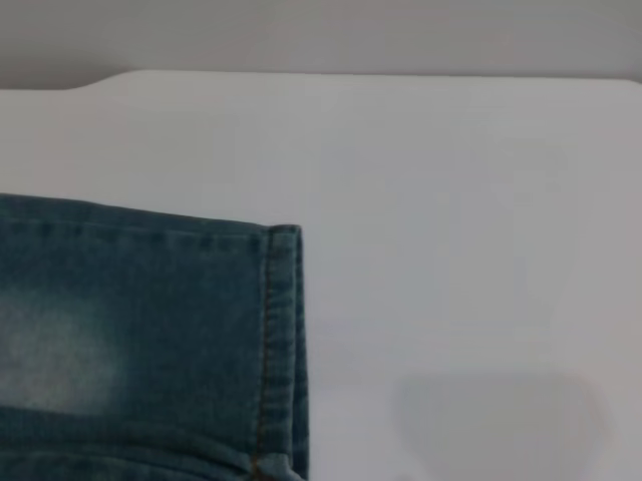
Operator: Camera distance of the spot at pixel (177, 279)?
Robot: About 337 mm from the camera.
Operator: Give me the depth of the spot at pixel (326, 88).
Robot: 445 mm, roughly.
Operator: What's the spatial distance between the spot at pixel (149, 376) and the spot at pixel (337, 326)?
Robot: roughly 99 mm
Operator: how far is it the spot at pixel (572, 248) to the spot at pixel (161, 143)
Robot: They're about 268 mm apart.
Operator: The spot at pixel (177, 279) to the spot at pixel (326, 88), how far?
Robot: Estimated: 190 mm.
